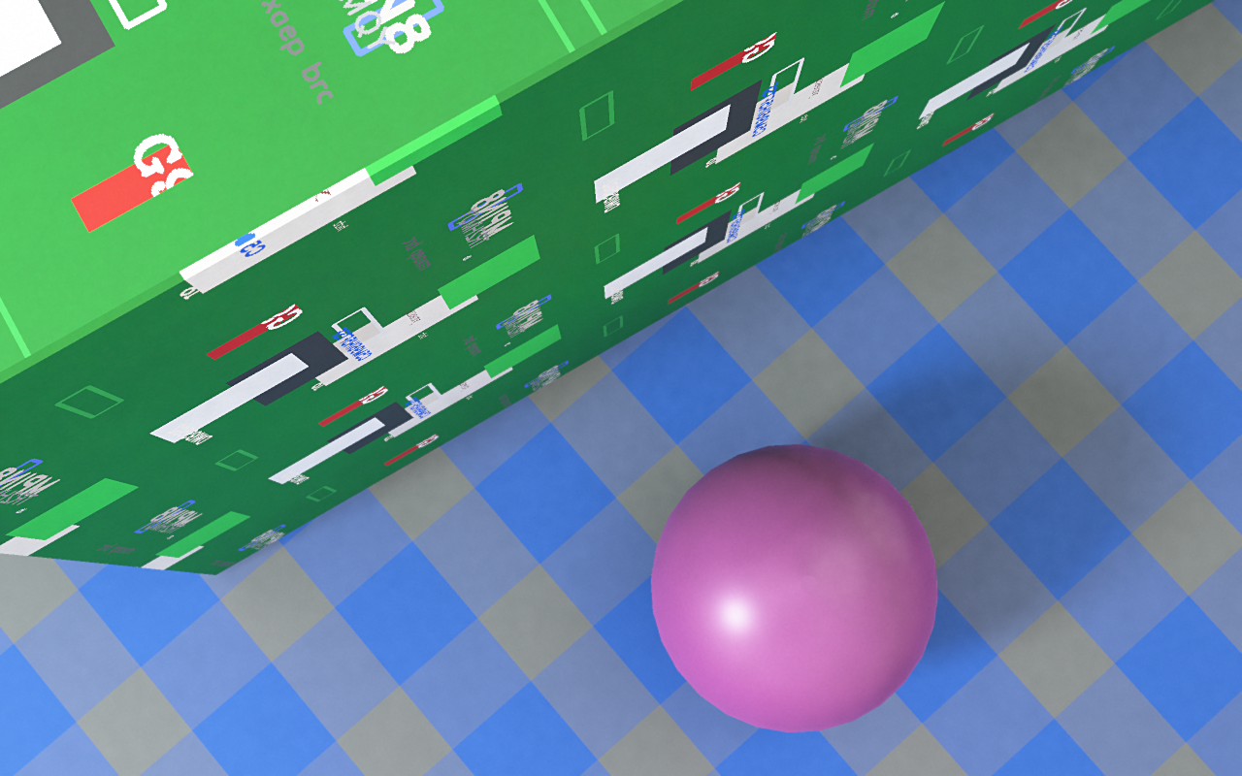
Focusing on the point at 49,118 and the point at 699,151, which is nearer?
the point at 49,118

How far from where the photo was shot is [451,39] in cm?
16.7

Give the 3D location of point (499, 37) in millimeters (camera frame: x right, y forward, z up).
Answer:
(-13, 167, 37)

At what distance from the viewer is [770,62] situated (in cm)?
20.9

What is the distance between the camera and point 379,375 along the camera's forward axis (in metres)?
0.25

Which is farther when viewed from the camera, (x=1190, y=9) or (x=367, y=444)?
(x=1190, y=9)

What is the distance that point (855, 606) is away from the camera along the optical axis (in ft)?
0.94

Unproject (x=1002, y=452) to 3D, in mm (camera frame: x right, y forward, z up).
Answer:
(84, 346, -14)

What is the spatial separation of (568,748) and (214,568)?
0.09 metres

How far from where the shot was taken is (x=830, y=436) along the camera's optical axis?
347mm

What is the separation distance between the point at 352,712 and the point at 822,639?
111 mm

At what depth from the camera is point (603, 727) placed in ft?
1.11

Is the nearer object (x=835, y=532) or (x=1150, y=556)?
(x=835, y=532)

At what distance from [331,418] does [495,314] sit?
0.03 metres

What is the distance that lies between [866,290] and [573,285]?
0.339 feet

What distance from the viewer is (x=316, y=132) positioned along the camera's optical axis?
6.54 inches

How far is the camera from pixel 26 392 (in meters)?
0.17

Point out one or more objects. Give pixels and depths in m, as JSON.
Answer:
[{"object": "ball", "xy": [794, 588], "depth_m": 0.286}]
